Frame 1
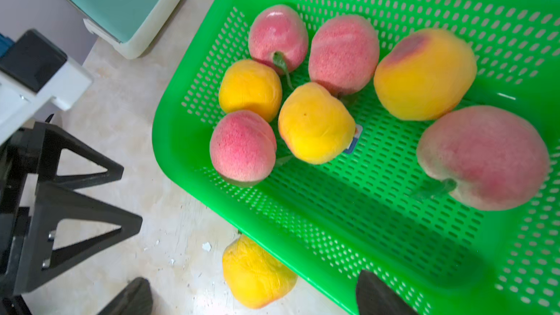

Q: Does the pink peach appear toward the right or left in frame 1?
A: right
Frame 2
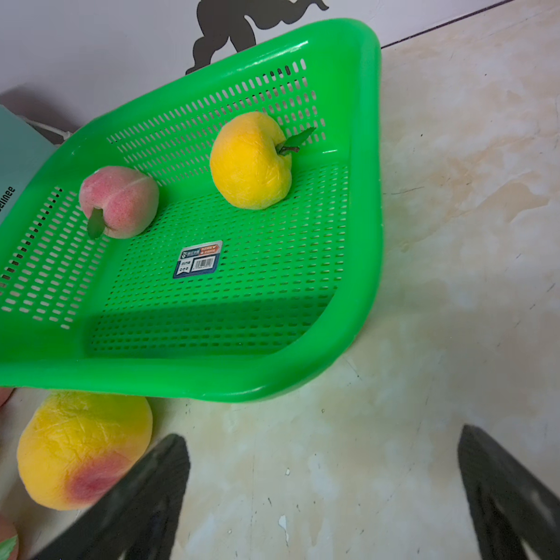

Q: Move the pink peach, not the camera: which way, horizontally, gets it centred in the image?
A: right
